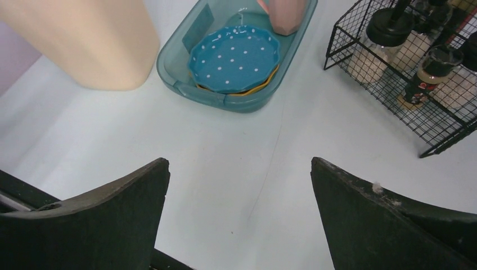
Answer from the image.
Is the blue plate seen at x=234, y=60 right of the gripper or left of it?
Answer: left
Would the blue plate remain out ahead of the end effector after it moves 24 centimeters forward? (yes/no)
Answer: yes
